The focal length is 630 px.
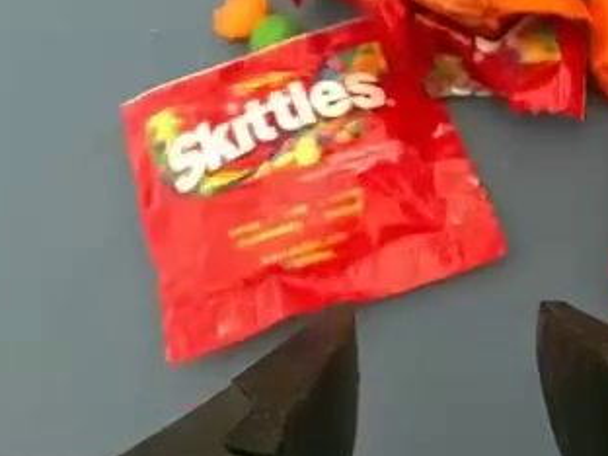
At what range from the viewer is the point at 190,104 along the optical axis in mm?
169

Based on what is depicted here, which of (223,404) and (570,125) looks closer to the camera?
(223,404)

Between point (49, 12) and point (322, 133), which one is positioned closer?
point (322, 133)

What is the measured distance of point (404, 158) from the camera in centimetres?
15.0

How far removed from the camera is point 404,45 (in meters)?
0.149

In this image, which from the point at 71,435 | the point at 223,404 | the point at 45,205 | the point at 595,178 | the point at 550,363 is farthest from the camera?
the point at 45,205

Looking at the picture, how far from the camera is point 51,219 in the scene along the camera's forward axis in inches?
7.16

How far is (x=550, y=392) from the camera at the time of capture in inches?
3.66

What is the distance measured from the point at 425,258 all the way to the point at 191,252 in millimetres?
57

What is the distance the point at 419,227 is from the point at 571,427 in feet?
0.226

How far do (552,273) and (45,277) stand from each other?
13.0cm

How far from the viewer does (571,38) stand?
138 mm

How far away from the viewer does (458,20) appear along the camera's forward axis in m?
0.138

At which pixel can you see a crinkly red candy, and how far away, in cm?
[312,182], 15.3 cm

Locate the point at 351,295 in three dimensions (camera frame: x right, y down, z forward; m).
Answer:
(0.012, 0.016, 0.147)

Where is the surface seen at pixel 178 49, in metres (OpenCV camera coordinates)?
(-0.035, -0.051, 0.185)

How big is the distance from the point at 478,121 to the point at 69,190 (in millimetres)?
112

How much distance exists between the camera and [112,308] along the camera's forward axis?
0.555ft
